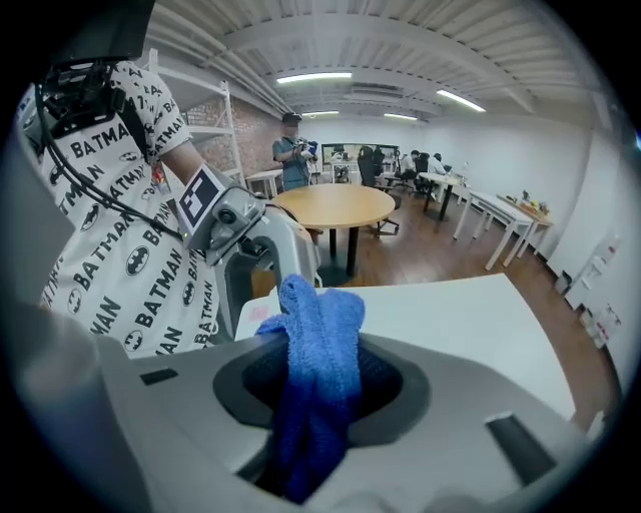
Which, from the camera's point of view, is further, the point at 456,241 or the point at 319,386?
the point at 456,241

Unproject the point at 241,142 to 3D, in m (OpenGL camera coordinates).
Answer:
(-1.579, 2.182, -2.384)

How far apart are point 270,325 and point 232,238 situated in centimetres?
10.2

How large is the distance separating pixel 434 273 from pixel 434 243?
0.652 meters

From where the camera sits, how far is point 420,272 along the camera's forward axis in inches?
59.55

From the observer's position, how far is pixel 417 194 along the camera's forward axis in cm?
359.6

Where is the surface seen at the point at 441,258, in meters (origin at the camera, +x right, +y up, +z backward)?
(1.541, -0.064, -1.653)

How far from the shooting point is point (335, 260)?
5.748 feet

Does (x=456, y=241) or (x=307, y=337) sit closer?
(x=307, y=337)

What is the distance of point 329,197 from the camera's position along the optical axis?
1.123 m

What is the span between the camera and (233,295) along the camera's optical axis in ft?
0.463

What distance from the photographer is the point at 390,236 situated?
81.91 inches

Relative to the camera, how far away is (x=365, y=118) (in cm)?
391.2

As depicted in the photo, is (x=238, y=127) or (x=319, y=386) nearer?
(x=319, y=386)

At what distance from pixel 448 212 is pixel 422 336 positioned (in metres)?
3.675

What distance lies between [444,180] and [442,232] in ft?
3.054

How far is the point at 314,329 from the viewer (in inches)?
3.24
